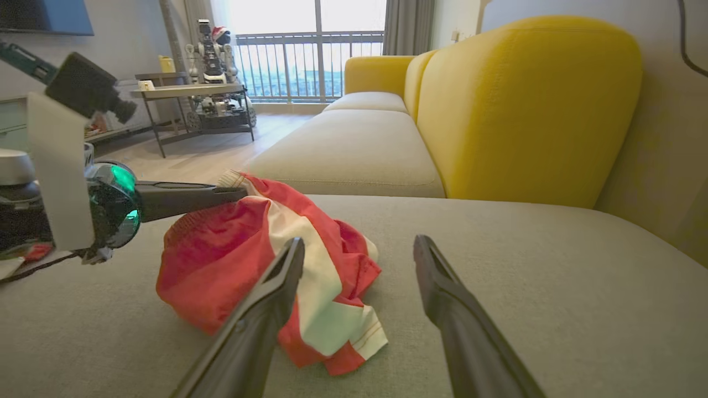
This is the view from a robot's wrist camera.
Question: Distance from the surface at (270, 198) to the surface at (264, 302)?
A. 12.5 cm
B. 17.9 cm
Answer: B. 17.9 cm

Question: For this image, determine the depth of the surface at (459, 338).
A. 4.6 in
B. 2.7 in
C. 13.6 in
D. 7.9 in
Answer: B. 2.7 in

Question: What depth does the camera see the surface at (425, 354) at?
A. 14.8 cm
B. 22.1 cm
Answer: B. 22.1 cm

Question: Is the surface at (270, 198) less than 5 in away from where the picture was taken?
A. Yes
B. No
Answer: B. No

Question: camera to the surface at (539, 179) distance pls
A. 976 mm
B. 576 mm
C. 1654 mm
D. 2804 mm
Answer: B. 576 mm

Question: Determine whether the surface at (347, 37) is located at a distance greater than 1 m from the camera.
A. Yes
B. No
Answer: A. Yes

